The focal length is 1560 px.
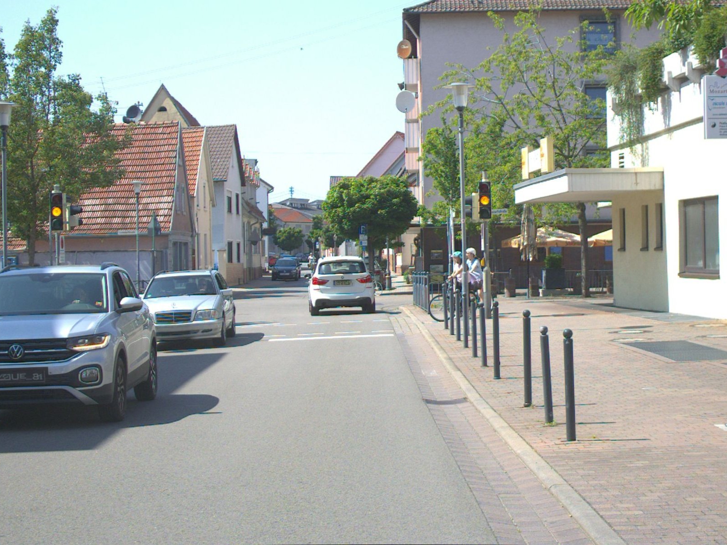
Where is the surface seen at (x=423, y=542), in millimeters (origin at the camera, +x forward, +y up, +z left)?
(8624, -1483, -335)

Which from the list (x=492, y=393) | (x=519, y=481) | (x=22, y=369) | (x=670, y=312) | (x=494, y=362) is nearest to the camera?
(x=519, y=481)

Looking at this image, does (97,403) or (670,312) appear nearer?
(97,403)

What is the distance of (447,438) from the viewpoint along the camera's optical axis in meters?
14.1

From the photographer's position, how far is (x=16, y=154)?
1501 inches

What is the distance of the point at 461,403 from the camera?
18.0 metres

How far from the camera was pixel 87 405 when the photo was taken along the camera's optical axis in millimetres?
14704

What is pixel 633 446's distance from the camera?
12645 mm

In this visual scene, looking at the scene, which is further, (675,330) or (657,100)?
(657,100)

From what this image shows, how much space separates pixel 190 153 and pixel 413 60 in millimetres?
10610

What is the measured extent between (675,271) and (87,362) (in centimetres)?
2084

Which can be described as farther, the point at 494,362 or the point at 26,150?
the point at 26,150

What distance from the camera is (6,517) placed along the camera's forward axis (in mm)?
9567

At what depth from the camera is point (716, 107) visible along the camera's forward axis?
97.1 ft

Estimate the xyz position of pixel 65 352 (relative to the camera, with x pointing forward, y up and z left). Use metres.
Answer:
(14.71, -0.75, 2.80)

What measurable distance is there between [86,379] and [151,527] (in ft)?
19.2

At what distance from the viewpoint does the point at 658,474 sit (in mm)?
10959

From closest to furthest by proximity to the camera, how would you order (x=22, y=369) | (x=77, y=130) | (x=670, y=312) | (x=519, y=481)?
(x=519, y=481) → (x=22, y=369) → (x=670, y=312) → (x=77, y=130)

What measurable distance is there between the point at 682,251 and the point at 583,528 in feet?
80.1

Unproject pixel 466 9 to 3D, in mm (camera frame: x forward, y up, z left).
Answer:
(67469, 11325, -4478)

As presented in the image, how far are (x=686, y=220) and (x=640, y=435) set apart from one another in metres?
19.4

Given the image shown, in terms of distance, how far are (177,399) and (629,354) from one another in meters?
7.80

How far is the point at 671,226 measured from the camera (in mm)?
33772
